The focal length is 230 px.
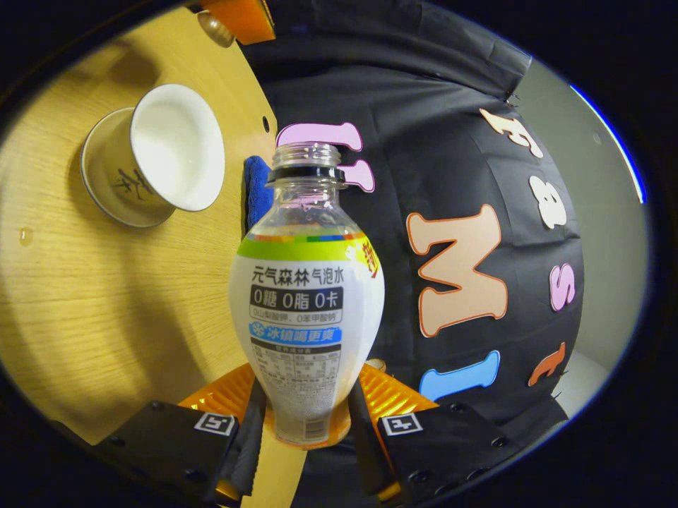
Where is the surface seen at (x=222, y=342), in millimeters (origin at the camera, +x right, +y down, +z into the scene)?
(-123, 109, 205)

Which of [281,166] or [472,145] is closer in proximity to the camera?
[281,166]

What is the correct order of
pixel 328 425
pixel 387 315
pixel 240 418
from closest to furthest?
pixel 240 418, pixel 328 425, pixel 387 315

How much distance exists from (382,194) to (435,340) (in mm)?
497

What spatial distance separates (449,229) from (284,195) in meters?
0.645

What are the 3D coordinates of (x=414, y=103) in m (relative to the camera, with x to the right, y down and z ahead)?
(0.335, -0.699, 0.702)

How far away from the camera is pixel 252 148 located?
401 mm

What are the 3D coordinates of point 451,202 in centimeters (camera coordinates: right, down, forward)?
(35.4, -18.2, 63.0)

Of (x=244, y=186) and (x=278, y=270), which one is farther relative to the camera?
(x=244, y=186)

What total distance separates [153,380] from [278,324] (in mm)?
136

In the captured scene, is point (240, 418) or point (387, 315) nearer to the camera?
point (240, 418)

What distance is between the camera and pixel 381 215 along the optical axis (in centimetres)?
63.3

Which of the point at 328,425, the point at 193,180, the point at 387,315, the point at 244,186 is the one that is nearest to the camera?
the point at 328,425

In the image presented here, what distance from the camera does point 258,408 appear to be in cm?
6.8

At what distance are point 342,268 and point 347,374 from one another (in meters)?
0.048

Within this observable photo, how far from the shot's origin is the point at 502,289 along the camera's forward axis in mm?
577

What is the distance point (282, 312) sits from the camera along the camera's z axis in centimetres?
6.1

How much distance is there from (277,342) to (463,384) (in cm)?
73.6

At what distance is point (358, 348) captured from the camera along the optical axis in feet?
0.240

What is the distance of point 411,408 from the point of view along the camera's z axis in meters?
0.070

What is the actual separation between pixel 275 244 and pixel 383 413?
3.31 inches

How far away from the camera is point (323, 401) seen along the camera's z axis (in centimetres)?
7.6

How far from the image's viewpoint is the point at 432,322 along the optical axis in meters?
0.570
